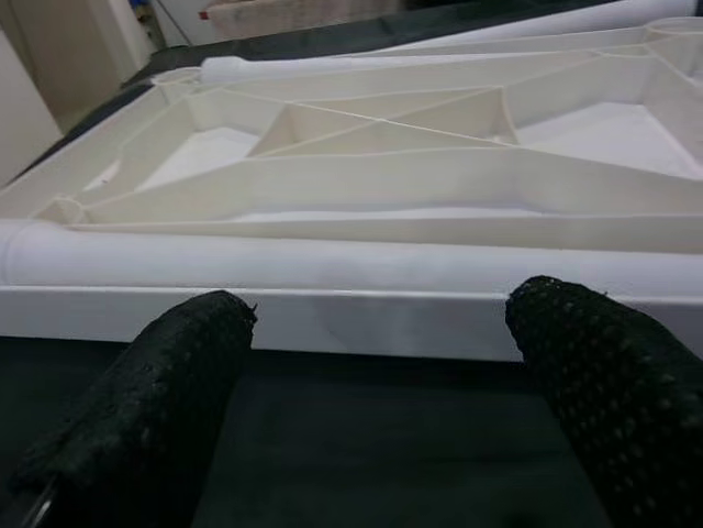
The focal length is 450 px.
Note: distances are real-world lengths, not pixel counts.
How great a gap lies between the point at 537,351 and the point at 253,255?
0.10m

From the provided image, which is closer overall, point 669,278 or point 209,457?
point 209,457

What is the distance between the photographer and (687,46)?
0.913ft

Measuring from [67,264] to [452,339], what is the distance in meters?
0.14

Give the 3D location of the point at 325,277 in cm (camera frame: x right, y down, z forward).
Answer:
(-0.9, 0.5, 14.6)

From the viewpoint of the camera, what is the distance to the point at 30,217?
0.702ft

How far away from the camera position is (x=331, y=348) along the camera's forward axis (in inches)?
6.13

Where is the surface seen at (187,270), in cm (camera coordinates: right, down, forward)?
(-5.7, 0.3, 15.5)

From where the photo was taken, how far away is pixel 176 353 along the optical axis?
0.07 m

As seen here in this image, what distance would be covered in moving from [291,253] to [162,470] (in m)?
0.10

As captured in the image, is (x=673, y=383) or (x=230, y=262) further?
(x=230, y=262)

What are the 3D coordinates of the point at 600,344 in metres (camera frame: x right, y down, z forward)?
(0.041, 0.014, 0.072)

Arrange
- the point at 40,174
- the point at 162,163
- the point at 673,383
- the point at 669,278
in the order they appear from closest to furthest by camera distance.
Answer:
the point at 673,383
the point at 669,278
the point at 40,174
the point at 162,163

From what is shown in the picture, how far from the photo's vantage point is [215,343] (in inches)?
3.21

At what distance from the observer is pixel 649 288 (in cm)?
12.0

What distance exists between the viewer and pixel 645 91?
277 millimetres

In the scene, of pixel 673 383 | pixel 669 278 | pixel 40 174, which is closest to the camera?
pixel 673 383

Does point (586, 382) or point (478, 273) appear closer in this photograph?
point (586, 382)

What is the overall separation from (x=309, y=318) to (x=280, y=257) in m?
0.02

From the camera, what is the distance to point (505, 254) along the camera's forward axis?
0.14 meters

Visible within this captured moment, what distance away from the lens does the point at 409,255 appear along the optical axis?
14.3cm

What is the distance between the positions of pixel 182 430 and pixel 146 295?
0.10 meters

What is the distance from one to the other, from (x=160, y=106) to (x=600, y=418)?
35.9cm
